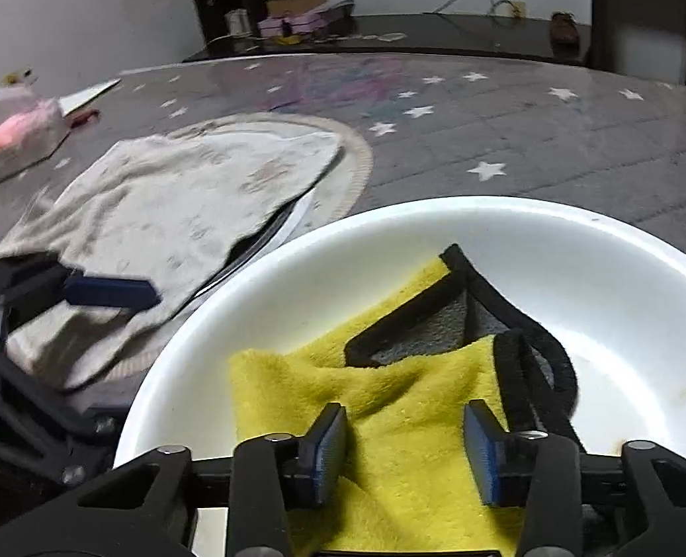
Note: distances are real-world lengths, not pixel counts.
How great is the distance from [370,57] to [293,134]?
20.0cm

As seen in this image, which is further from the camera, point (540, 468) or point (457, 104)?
point (457, 104)

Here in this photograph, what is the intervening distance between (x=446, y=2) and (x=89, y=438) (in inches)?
93.81

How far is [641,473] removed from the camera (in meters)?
0.068

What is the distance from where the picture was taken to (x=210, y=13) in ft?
7.614

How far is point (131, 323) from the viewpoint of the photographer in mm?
258

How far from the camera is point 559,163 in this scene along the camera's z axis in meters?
0.293

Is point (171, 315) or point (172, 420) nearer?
point (172, 420)

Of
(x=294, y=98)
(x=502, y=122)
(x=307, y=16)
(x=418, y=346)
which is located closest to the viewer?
(x=418, y=346)

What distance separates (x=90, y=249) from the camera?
1.095 ft

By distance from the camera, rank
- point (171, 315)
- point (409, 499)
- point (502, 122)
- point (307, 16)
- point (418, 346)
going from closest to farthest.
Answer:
point (409, 499) < point (418, 346) < point (171, 315) < point (502, 122) < point (307, 16)

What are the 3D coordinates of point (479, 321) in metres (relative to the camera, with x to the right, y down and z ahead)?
(0.046, 0.015, 0.162)

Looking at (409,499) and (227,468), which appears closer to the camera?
(227,468)

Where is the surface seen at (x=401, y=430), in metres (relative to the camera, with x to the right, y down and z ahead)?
(0.016, 0.044, 0.136)

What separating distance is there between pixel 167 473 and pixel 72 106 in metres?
0.843

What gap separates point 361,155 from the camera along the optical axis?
0.344 meters

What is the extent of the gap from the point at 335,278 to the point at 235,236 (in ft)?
0.373

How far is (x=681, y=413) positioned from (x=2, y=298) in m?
0.287

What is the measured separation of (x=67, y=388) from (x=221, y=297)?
4.50 inches

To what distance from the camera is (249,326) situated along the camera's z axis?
0.634 feet

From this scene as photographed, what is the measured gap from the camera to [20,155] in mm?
523

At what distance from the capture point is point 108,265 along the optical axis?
0.314m

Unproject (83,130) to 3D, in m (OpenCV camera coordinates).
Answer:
(-0.359, -0.200, 0.586)
